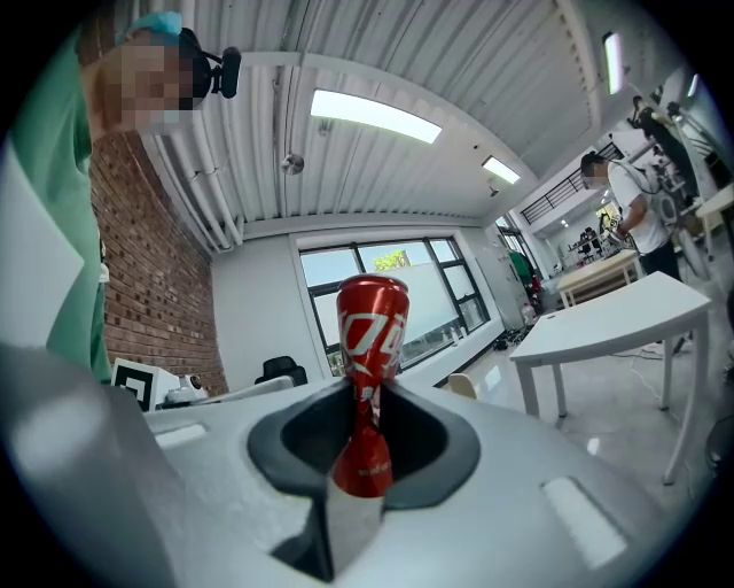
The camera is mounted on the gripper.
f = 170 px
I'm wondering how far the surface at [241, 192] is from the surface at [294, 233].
Approximately 2.9 feet.

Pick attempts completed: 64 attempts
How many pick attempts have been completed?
64 attempts

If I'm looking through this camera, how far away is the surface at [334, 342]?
It's about 7.4 feet away.

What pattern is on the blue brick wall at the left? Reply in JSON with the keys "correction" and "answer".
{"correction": "The brick wall is reddish-brown, not blue.", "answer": "It has rows of bricks with visible joints between them."}

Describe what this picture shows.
A fisheye view past a gripper with a red can in front of it, in a bright room with a brick wall, windows, white tables and a few people.

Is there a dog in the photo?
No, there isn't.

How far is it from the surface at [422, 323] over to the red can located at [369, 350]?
9.7 feet or so.

